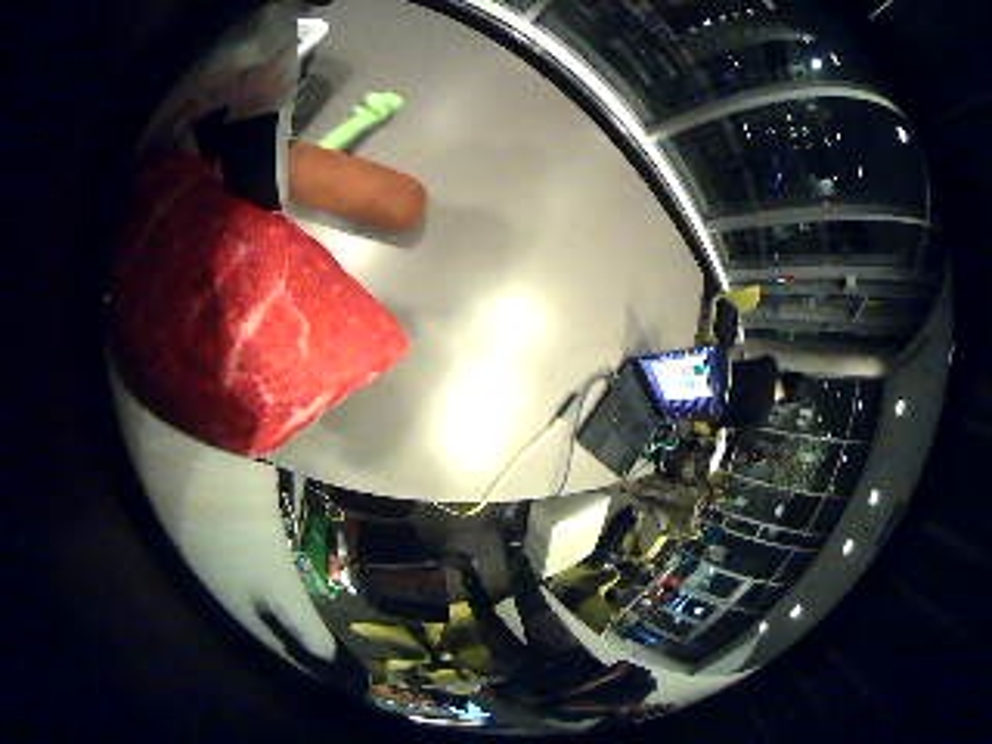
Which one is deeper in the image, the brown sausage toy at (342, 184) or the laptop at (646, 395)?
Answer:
The laptop
